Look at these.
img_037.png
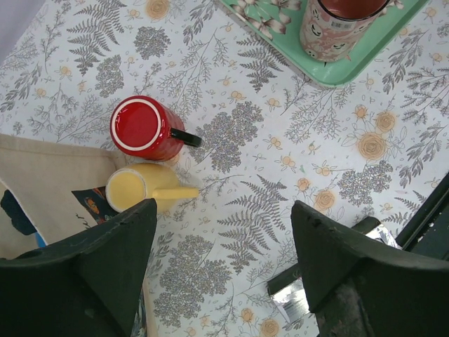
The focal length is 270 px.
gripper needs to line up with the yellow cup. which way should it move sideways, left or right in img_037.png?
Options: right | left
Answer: left
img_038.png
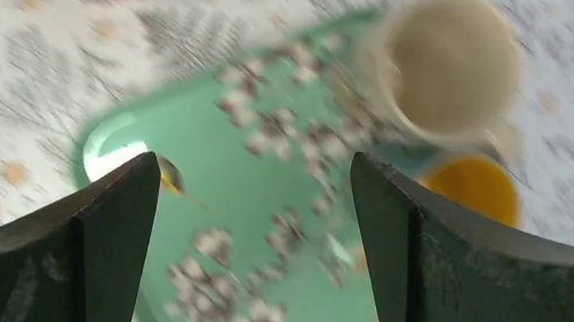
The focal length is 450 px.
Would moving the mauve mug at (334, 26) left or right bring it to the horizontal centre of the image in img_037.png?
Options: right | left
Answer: left
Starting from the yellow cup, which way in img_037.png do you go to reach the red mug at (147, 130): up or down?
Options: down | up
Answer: up
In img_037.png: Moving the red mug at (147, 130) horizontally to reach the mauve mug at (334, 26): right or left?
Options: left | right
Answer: right
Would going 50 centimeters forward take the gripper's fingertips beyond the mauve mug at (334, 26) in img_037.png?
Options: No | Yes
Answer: Yes
